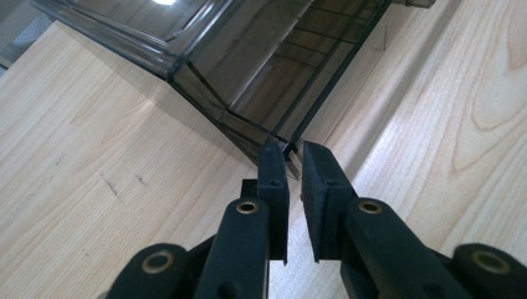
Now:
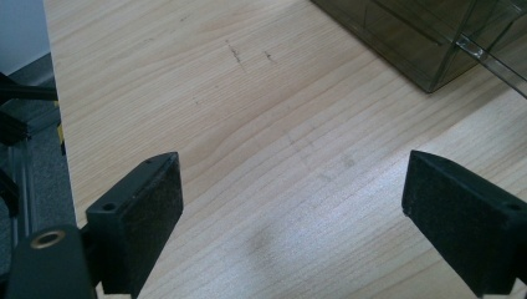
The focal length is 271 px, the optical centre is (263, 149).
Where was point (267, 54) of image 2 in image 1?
[139, 177]
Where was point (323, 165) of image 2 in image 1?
hidden
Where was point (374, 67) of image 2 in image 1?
[231, 162]
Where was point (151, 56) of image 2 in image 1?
[35, 215]
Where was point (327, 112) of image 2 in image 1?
[201, 225]
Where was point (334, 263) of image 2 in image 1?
out of view
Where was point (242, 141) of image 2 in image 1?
hidden
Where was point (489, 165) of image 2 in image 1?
hidden
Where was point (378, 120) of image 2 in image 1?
hidden
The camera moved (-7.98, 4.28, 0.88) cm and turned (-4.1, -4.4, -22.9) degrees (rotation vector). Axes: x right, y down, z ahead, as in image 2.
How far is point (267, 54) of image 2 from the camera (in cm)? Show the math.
Same point in image 1: (139, 177)
Lens distortion: small
Without the rotation = (139, 177) rotated by (4.1, 4.4, 22.9) degrees = (165, 113)
Parallax in x = 165 - 267 = -102 px
Pixels from centre = 165 - 263 = -98 px
Depth = (focal length · move right - pixels from centre · move ahead) / parallax = (271 · (-7.98) - (-98) · 0.88) / (-102) = (-2162.58 - (-86.24)) / (-102) = -2076.34 / (-102) = 20.4 cm
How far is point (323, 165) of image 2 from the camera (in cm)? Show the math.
Same point in image 1: hidden, so can't triangulate
Depth ≈ 15.5 cm
